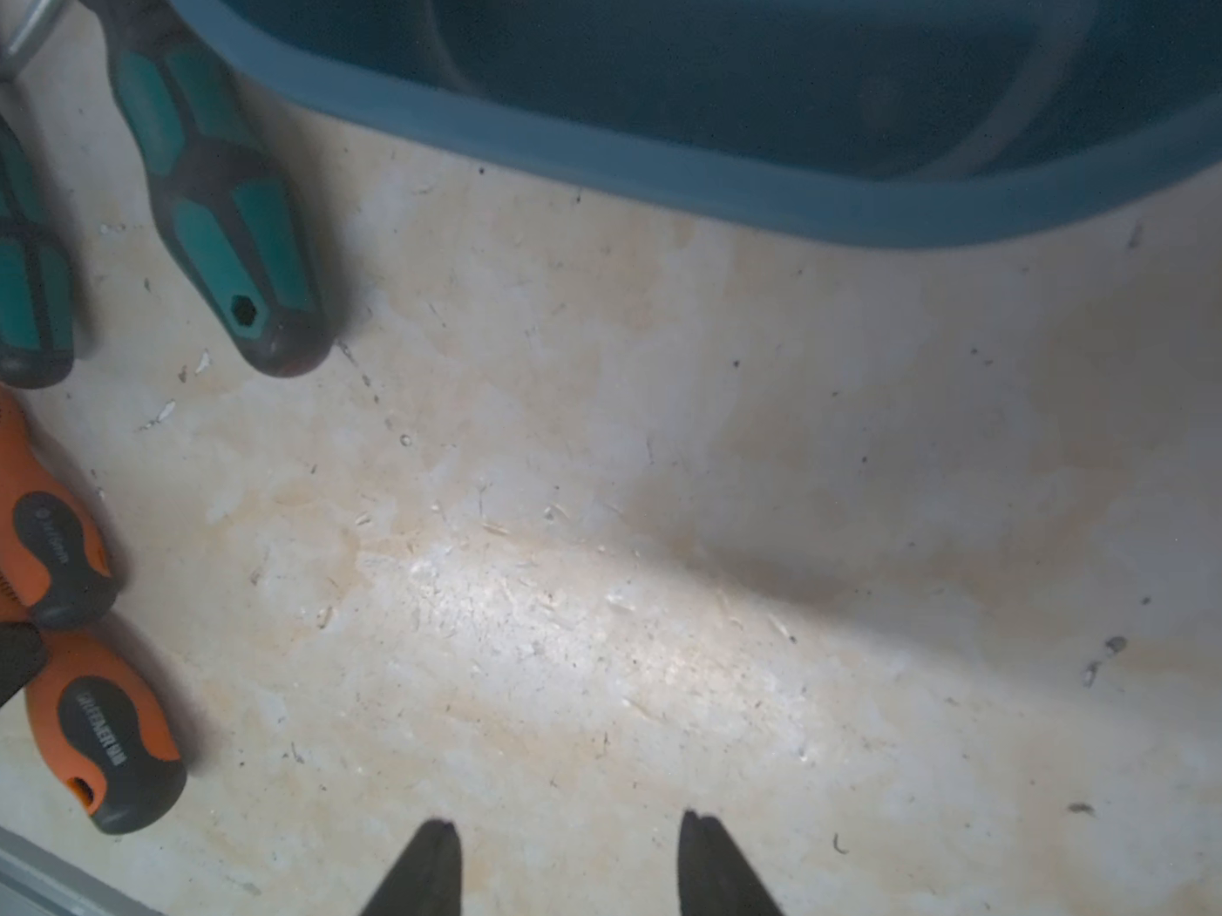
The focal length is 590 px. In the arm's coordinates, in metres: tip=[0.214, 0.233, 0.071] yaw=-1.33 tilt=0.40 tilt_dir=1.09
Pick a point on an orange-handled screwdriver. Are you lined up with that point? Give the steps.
Orange-handled screwdriver: pixel (39, 529)
Spot straight below the gripper: (645, 657)
Error right in the picture ≈ -0.183 m
Error up in the picture ≈ 0.022 m
Picture right, in the arm's axes = (cos(yaw), sin(yaw)) = (cos(-1.33), sin(-1.33)) = (0.238, -0.971)
Picture up, in the arm's axes = (-sin(yaw), cos(yaw)) = (0.971, 0.238)
Move = error right × picture right + error up × picture up = -0.183 × (0.238, -0.971) + 0.022 × (0.971, 0.238) = (-0.022, 0.183) m
Target = tip + move = (0.214, 0.233) + (-0.022, 0.183) = (0.192, 0.416) m
Length of the move = √((-0.022)² + 0.183²) = 0.184 m
Lined up (within 0.02 m)? 0.184 ≥ 0.02, so no
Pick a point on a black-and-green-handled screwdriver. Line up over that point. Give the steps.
Black-and-green-handled screwdriver: pixel (226, 213)
Spot straight below the gripper: (645, 657)
Error right in the picture ≈ -0.089 m
Error up in the picture ≈ 0.099 m
Picture right, in the arm's axes = (cos(yaw), sin(yaw)) = (cos(-1.33), sin(-1.33)) = (0.238, -0.971)
Picture up, in the arm's axes = (-sin(yaw), cos(yaw)) = (0.971, 0.238)
Move = error right × picture right + error up × picture up = -0.089 × (0.238, -0.971) + 0.099 × (0.971, 0.238) = (0.075, 0.110) m
Target = tip + move = (0.214, 0.233) + (0.075, 0.110) = (0.289, 0.343) m
Length of the move = √(0.075² + 0.110²) = 0.133 m
Lined up already (within 0.02 m)? 0.133 ≥ 0.02, so no
